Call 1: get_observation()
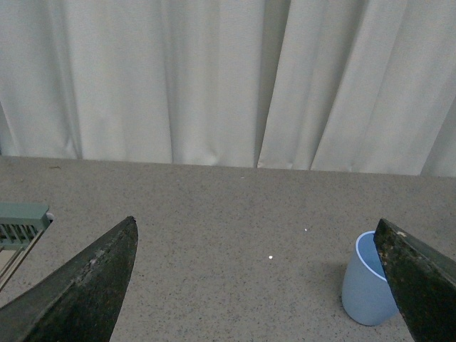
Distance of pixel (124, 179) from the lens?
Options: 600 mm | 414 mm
600 mm
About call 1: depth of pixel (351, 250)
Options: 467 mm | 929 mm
467 mm
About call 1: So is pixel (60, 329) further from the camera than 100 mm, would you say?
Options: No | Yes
No
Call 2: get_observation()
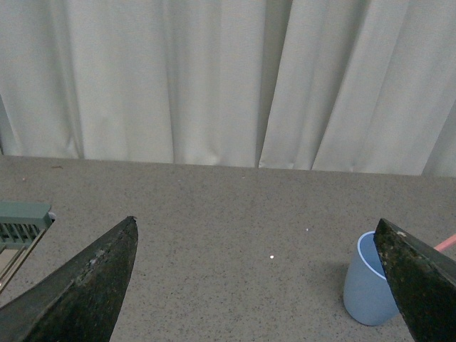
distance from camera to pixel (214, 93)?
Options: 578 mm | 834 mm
578 mm
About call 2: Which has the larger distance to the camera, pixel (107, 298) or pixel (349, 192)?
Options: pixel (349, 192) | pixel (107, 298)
pixel (349, 192)
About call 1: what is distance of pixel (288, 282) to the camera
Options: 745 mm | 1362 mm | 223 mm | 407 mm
407 mm
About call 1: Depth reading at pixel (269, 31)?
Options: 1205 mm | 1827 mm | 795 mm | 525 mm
525 mm
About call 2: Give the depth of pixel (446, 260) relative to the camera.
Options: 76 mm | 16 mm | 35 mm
76 mm
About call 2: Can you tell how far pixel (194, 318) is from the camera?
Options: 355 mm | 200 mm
355 mm
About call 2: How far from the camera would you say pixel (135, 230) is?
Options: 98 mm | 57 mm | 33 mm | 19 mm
98 mm
